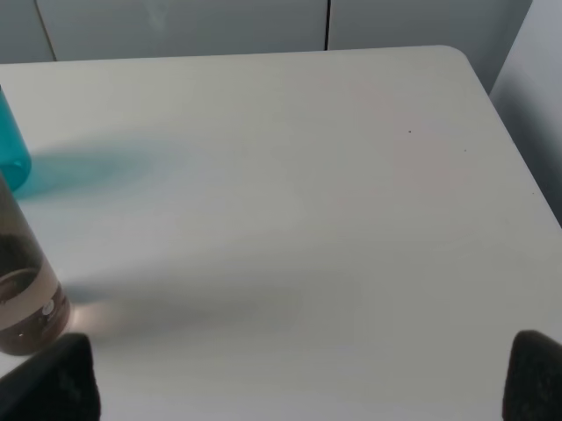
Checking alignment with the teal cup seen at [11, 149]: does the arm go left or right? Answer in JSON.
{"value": "left"}

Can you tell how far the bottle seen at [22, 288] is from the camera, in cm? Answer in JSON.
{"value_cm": 34.2}

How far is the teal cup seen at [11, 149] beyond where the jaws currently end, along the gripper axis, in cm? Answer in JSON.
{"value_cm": 37.7}

